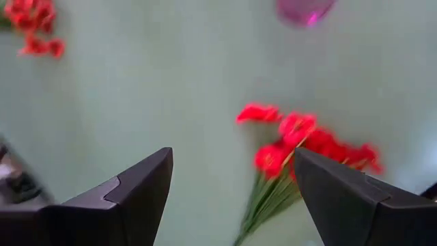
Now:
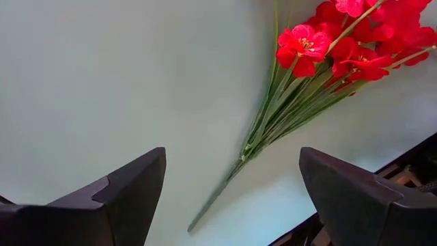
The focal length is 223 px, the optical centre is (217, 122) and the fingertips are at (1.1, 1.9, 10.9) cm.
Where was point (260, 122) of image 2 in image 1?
[252, 208]
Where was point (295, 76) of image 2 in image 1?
[269, 178]
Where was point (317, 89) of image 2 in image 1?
[285, 186]
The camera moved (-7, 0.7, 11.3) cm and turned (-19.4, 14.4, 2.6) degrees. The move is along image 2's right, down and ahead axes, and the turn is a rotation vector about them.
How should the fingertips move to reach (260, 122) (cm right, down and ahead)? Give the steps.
In image 1: (252, 208)
Lens distortion: small
Without the rotation = (252, 208) rotated by (19.4, -14.4, -2.6) degrees = (197, 128)
Shift in x = 197 - 260 = -63 px
Pixels from centre = 197 - 217 = -20 px
Depth = (focal length * move right - pixels from centre * move ahead) / shift = (223 * (-7) - (-20) * 11.3) / (-63) = (-1561 - (-226)) / (-63) = -1335 / (-63) = 21.2 cm
Right of the camera = (x - centre x) * depth / focal length = (260 - 217) * 21.2 / 223 = 4.1 cm
Down from the camera = (y - centre y) * depth / focal length = (122 - 122) * 21.2 / 223 = 0.0 cm
Offset = (right, down, depth) - fingertips = (4.1, 0.0, 21.2) - (1.1, 1.9, 10.9) = (3.0, -1.9, 10.3) cm
Between the fingers? no
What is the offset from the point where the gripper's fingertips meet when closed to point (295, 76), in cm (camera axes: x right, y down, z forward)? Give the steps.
In image 1: (269, 178)
Lens distortion: small
Without the rotation = (269, 178) rotated by (19.4, -14.4, -2.6) degrees = (212, 99)
Shift in x = 212 - 295 = -83 px
Pixels from centre = 212 - 217 = -5 px
Depth = (focal length * move right - pixels from centre * move ahead) / shift = (223 * (-7) - (-5) * 11.3) / (-83) = (-1561 - (-56.5)) / (-83) = -1504.5 / (-83) = 18.1 cm
Right of the camera = (x - centre x) * depth / focal length = (295 - 217) * 18.1 / 223 = 6.3 cm
Down from the camera = (y - centre y) * depth / focal length = (76 - 122) * 18.1 / 223 = -3.7 cm
Offset = (right, down, depth) - fingertips = (6.3, -3.7, 18.1) - (1.1, 1.9, 10.9) = (5.2, -5.6, 7.2) cm
Between the fingers? no
